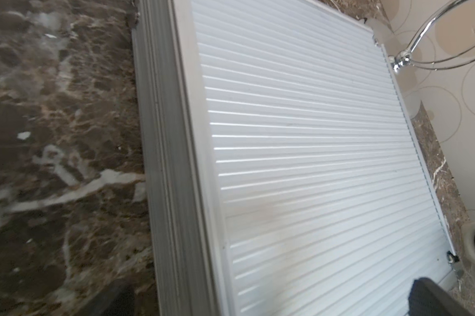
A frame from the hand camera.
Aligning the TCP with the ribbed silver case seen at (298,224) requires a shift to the right.
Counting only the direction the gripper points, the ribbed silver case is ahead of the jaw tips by 0.03 meters.
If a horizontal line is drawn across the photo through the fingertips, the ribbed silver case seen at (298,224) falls above it.
